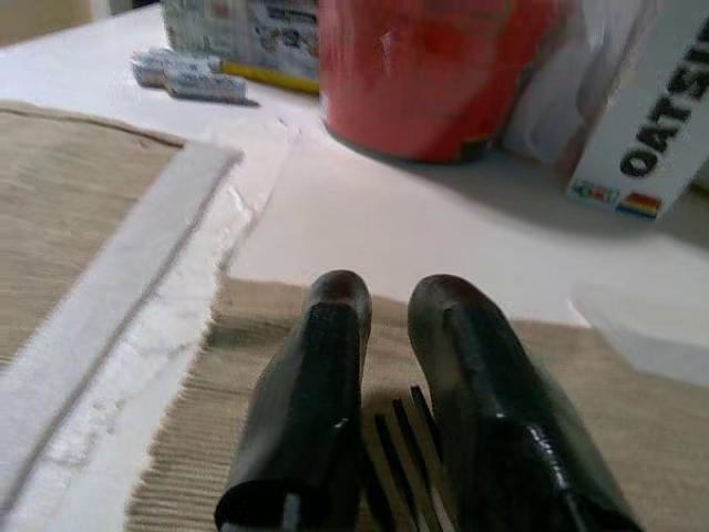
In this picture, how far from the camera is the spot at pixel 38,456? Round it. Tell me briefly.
0.09 meters.
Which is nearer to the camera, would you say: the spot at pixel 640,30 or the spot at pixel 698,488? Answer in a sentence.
That's the spot at pixel 698,488.
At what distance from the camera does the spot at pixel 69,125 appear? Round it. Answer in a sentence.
The spot at pixel 69,125 sits about 0.21 meters away.
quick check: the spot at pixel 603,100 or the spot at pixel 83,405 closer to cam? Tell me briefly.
Looks like the spot at pixel 83,405.
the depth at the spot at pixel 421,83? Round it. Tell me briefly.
0.21 meters.
